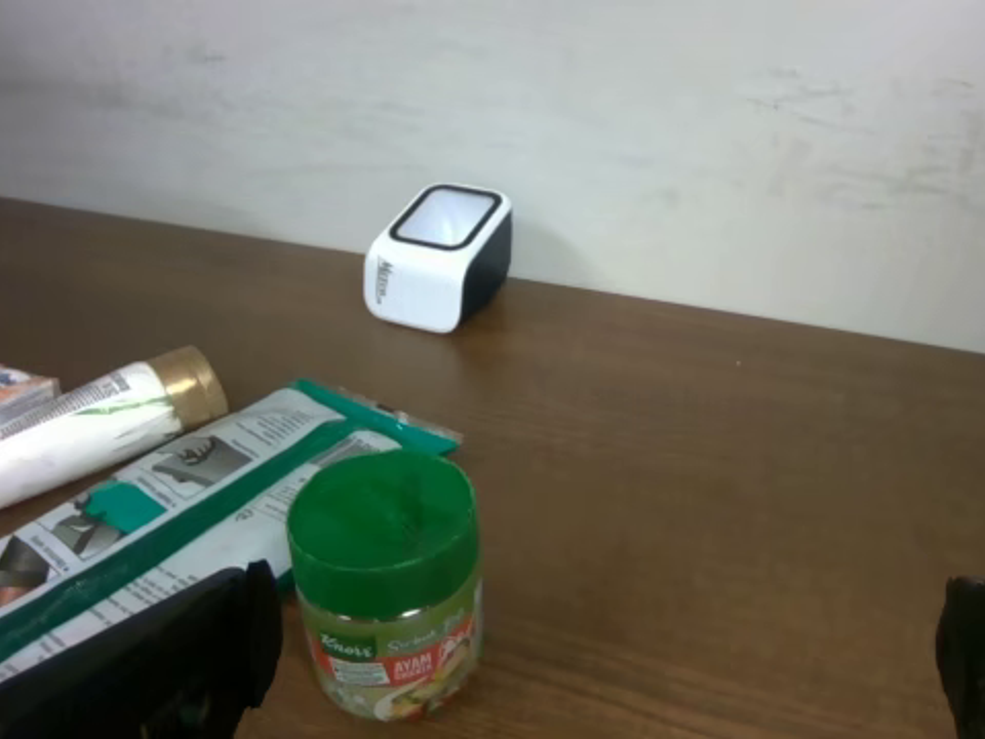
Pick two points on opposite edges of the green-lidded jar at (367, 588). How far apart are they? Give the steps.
Real size ≈ 6.1 cm
Endpoints: (300, 597), (479, 574)
Size in the image = √((479 − 300)² + (597 − 574)²) = 180 px
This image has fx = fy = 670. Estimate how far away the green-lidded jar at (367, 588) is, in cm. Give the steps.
Distance from the camera = focal length × real size / size in the image = 670 × 6.1 / 180 = 22.7 cm
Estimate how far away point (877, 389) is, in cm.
51.2
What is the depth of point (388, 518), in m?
0.233
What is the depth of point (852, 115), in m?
0.522
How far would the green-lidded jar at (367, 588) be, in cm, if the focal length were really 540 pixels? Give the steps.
Distance from the camera = focal length × real size / size in the image = 540 × 6.1 / 180 = 18.3 cm
